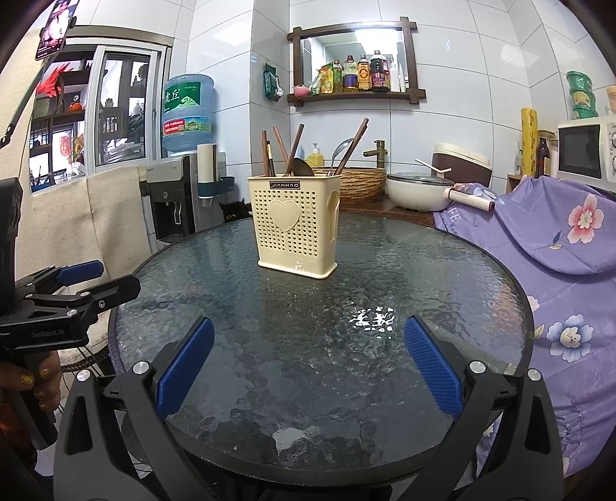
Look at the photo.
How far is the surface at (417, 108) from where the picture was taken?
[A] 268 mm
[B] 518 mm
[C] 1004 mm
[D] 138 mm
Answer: [C]
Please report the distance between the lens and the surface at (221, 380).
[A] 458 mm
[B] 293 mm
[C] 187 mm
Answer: [C]
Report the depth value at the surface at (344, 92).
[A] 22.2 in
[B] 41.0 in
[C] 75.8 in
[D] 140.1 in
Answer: [B]
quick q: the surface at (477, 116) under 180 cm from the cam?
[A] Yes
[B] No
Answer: [A]
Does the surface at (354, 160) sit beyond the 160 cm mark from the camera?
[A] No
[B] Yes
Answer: [A]
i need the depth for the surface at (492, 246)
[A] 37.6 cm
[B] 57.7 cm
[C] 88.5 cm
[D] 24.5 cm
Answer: [B]
